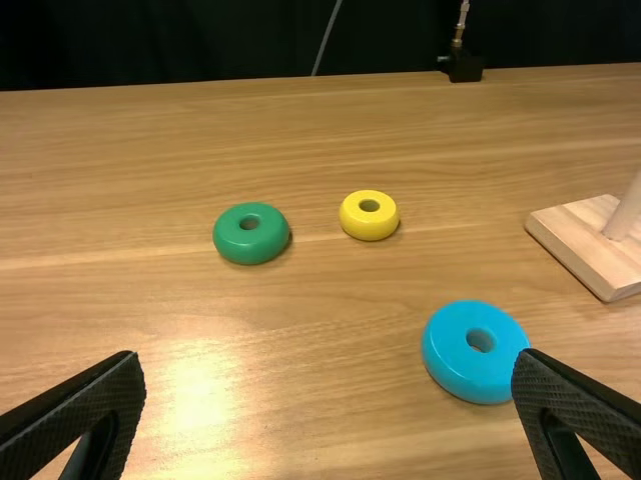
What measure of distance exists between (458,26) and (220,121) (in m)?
0.373

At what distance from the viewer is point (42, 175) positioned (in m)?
0.384

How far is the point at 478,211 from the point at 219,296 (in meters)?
0.226

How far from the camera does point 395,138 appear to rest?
0.437 metres

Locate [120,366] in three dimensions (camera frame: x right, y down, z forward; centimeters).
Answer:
(-3.9, 2.5, 7.4)

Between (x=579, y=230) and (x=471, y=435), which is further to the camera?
(x=579, y=230)

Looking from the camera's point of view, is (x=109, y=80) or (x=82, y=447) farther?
(x=109, y=80)

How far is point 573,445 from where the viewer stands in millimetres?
65

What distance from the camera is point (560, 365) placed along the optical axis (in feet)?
0.239

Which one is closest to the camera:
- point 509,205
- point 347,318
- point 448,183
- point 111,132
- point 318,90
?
point 347,318

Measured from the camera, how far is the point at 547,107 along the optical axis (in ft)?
1.641

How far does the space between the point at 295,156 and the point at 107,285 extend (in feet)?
0.711

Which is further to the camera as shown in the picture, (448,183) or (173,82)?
(173,82)

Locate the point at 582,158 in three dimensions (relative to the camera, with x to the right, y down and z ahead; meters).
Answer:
(0.270, -0.083, 0.405)

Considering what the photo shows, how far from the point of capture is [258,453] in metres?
0.195

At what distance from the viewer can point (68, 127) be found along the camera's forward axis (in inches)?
18.05

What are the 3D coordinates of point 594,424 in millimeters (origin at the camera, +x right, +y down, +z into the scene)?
(42, 29, 60)

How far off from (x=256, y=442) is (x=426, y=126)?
1.255 feet

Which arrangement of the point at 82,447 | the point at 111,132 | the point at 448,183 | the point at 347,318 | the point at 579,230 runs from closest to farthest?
1. the point at 82,447
2. the point at 347,318
3. the point at 579,230
4. the point at 448,183
5. the point at 111,132

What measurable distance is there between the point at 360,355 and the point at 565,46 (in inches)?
27.48

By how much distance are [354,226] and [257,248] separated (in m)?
0.076

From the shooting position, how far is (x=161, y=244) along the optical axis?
31.0 cm

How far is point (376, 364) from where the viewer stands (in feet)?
0.761
